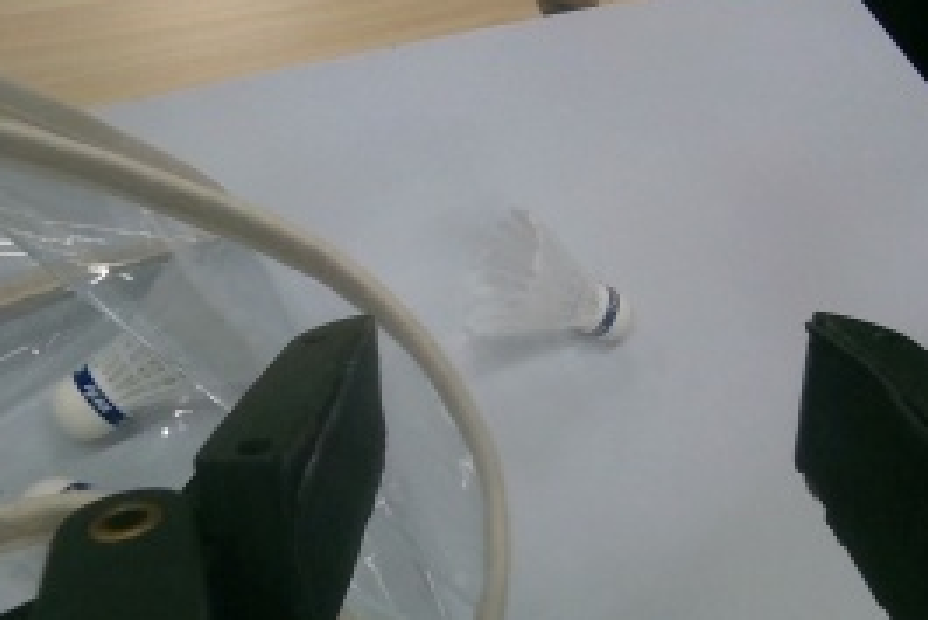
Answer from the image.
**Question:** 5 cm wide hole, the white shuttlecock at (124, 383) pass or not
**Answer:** yes

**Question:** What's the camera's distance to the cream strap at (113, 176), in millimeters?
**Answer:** 146 mm

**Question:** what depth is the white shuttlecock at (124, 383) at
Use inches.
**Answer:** 11.1 in

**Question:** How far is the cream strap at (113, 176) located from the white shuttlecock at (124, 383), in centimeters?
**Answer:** 16.0 cm

